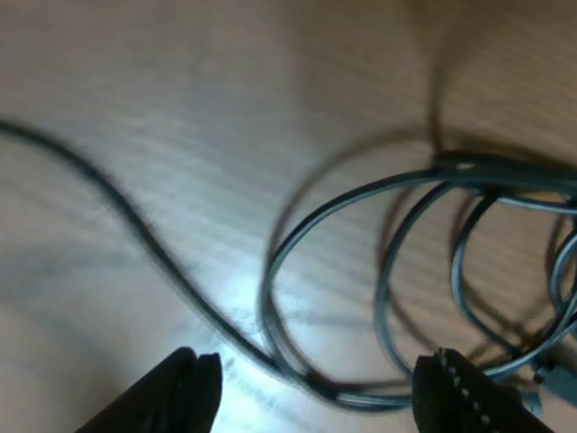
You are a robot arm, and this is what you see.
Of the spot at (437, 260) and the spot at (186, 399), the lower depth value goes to the spot at (186, 399).
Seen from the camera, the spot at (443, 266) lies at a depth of 205mm.
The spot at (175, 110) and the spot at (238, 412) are 148mm apart.
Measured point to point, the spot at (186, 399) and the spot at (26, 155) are 141mm apart.
